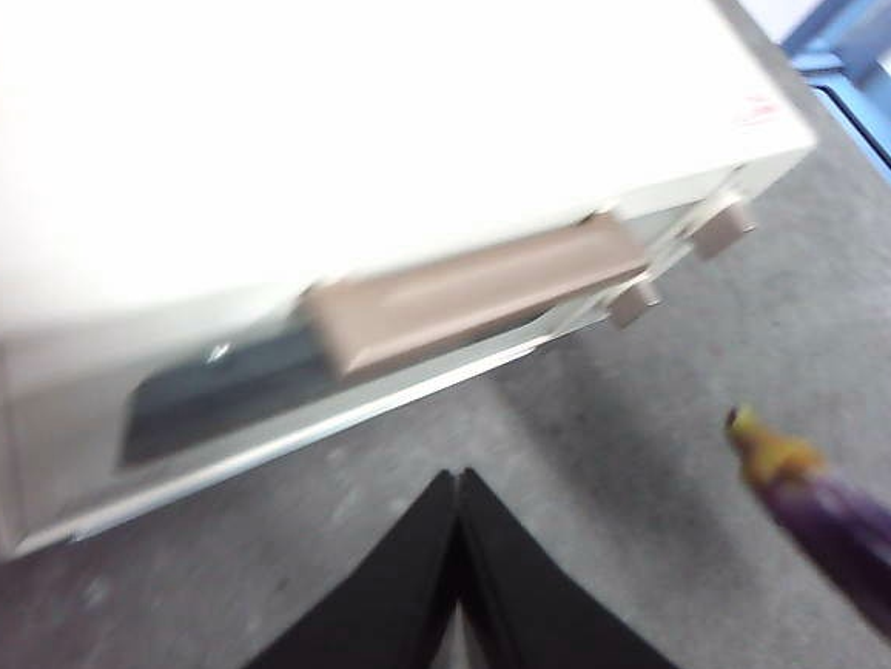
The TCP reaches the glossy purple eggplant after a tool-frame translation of 17.3 cm right, 12.4 cm down and 13.0 cm forward.
